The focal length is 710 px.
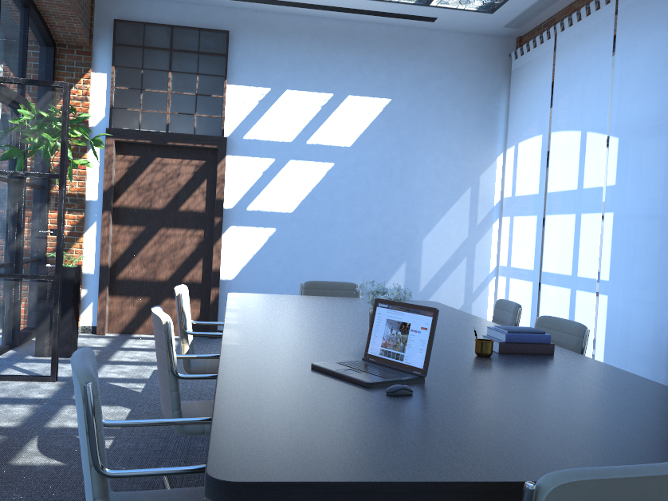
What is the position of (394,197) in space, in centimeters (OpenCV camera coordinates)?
(77, -67, 893)

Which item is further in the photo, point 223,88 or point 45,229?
point 223,88

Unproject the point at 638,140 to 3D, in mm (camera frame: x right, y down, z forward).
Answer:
(2613, -939, 5998)

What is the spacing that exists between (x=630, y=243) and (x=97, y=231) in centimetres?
587

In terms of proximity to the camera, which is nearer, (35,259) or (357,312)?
(357,312)

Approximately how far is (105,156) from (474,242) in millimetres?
4658

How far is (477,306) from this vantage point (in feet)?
29.9

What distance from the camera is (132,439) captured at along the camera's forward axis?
14.5 ft

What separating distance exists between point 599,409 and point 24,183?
16.4 ft

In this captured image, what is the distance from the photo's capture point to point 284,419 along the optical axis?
2042 mm

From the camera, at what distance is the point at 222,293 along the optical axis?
867 centimetres

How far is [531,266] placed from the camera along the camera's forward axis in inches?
317

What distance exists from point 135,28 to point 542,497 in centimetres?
816

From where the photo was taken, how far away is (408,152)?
8928mm

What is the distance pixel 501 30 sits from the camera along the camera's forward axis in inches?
347

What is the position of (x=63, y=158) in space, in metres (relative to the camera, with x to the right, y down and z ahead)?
(-2.21, -0.75, 5.83)

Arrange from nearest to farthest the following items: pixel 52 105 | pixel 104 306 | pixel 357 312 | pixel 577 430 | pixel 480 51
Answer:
pixel 577 430
pixel 357 312
pixel 52 105
pixel 104 306
pixel 480 51

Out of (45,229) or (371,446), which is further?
(45,229)

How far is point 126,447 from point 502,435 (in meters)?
2.94

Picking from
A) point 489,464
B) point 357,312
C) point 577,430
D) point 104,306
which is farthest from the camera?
point 104,306

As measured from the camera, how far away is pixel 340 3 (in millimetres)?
8160

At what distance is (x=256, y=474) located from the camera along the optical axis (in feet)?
5.15

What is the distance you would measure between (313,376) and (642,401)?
1.21m
